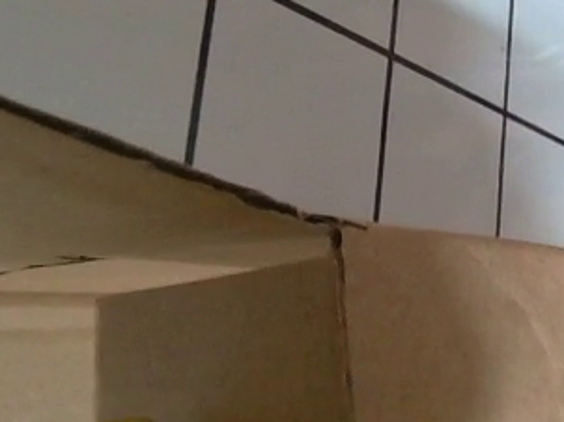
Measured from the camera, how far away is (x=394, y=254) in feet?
0.292

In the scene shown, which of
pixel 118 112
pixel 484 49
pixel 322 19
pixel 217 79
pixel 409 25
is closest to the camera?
pixel 118 112

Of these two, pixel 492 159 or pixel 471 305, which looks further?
pixel 492 159

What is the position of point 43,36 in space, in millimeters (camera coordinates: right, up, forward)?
(-71, 52, 230)

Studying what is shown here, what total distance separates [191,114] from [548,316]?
17.4 cm

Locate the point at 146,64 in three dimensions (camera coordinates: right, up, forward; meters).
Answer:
(-0.044, 0.049, 0.252)

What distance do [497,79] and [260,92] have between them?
173mm

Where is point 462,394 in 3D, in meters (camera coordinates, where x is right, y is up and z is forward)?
(0.023, -0.024, 0.094)

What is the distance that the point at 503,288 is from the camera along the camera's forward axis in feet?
0.348

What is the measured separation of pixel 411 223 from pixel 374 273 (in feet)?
0.858

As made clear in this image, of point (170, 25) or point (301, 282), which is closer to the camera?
point (301, 282)

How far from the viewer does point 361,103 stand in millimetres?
322

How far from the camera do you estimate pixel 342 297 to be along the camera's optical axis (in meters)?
0.082

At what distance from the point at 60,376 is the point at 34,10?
0.357 feet

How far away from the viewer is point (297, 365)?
0.085 m

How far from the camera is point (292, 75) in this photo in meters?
0.295

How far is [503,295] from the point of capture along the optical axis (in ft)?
0.347

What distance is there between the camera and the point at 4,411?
219mm

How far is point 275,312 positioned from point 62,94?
0.165 meters

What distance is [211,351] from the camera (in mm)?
96

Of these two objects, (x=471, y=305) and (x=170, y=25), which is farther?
(x=170, y=25)

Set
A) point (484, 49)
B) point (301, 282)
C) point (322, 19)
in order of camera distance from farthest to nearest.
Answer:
point (484, 49), point (322, 19), point (301, 282)
